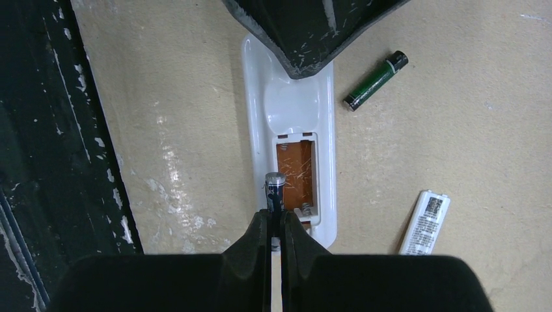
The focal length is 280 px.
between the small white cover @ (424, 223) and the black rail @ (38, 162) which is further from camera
the small white cover
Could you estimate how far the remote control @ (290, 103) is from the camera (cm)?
around 15 centimetres
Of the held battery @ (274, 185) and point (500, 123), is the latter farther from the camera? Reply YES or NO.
YES
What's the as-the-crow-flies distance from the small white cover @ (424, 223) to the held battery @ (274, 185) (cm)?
around 12 centimetres
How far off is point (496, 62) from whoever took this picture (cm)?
around 18 centimetres
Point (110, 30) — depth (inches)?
around 6 inches
